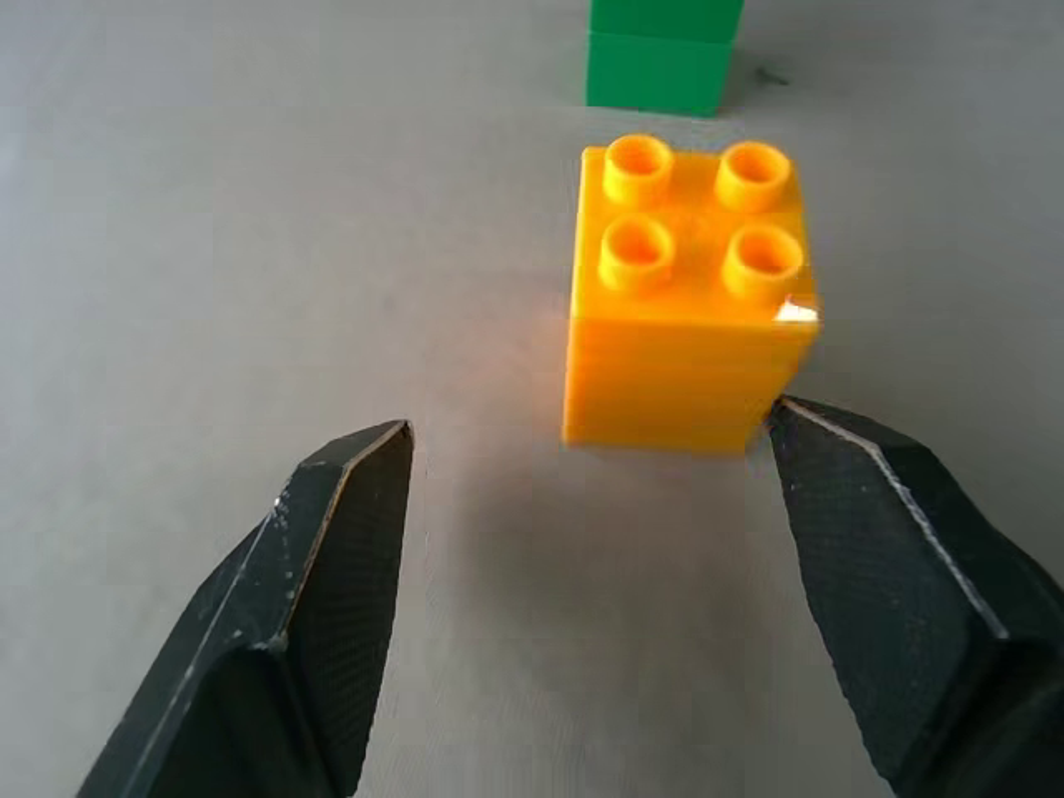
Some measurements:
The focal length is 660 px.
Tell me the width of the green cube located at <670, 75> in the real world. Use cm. 1.6 cm
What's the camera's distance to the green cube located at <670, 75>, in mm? 143 mm
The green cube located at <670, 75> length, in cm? 2.9 cm
